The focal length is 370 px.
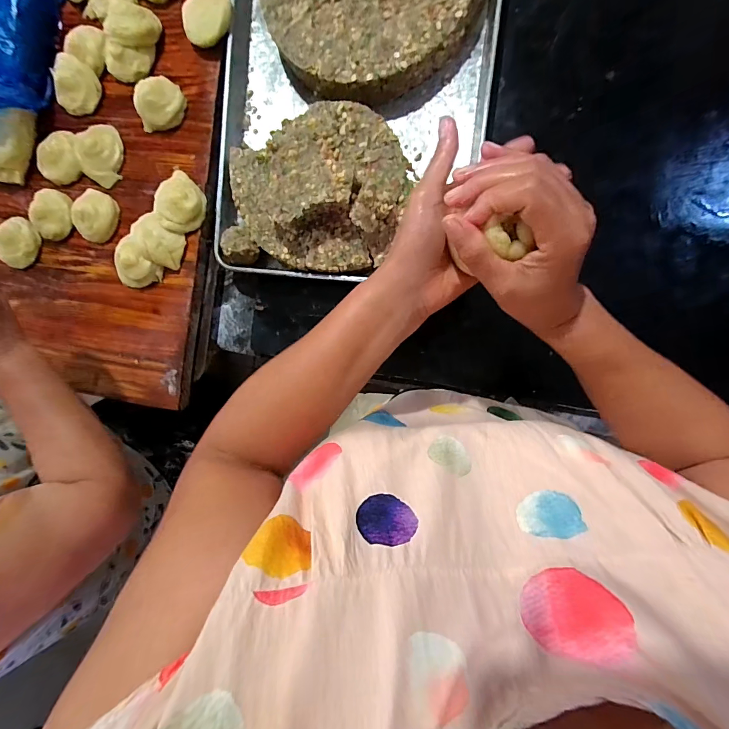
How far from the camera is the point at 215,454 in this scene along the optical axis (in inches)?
11.14

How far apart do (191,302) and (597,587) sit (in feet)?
2.109

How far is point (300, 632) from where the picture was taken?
0.157 metres

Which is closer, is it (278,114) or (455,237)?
(455,237)

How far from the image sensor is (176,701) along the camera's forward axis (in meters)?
0.132

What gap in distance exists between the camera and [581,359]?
0.982ft

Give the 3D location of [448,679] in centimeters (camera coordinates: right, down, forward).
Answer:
(3.4, 12.8, 15.1)

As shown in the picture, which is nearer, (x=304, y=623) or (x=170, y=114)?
(x=304, y=623)

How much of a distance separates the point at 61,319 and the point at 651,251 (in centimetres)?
100.5

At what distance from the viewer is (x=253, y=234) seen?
0.581 metres

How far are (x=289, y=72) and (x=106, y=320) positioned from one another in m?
0.519

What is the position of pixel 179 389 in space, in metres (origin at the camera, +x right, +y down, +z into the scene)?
(-0.321, 0.043, 0.644)

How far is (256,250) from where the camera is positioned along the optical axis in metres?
0.589

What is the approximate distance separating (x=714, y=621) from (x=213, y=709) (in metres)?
0.205

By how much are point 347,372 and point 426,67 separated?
20.67 inches

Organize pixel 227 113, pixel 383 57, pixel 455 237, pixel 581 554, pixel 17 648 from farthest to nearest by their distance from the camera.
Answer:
1. pixel 227 113
2. pixel 383 57
3. pixel 17 648
4. pixel 455 237
5. pixel 581 554

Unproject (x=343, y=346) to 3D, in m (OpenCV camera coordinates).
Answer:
(-0.016, -0.014, 0.285)

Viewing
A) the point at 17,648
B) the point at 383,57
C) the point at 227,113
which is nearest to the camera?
the point at 17,648

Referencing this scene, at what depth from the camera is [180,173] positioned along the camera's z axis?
0.593 m

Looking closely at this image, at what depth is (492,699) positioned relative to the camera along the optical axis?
0.151 metres

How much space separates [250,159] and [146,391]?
1.385 feet

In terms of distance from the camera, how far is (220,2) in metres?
0.553

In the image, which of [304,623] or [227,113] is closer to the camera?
[304,623]
